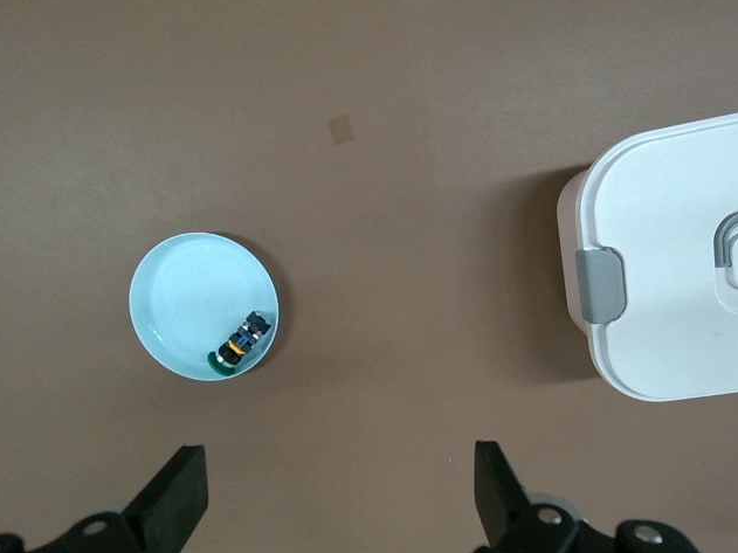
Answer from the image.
> i need the depth for the surface at (616, 158)
(Unit: mm) Leave out the unit.
368
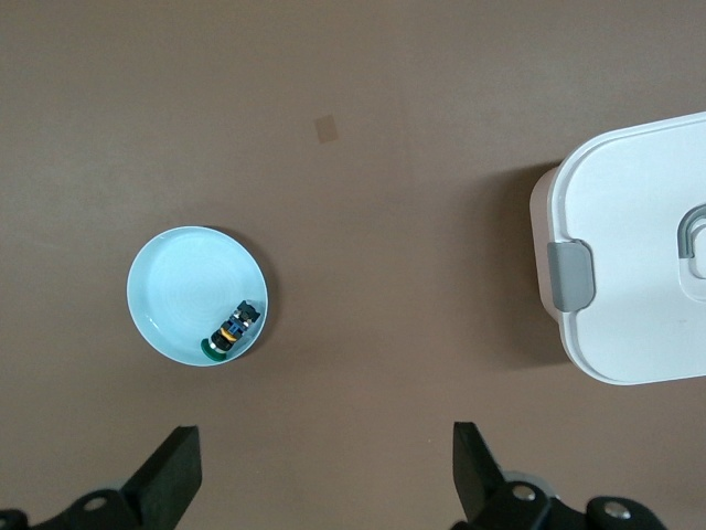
> i need the depth for the surface at (174, 505)
(Unit: mm) Leave out the unit.
128
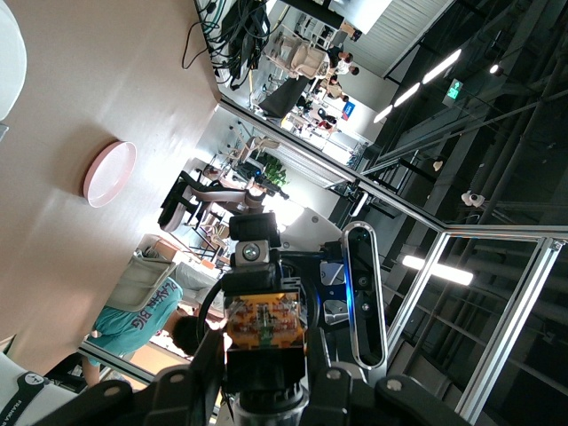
> i need the depth for the surface at (150, 134)
(Unit: mm) Leave out the unit.
1016
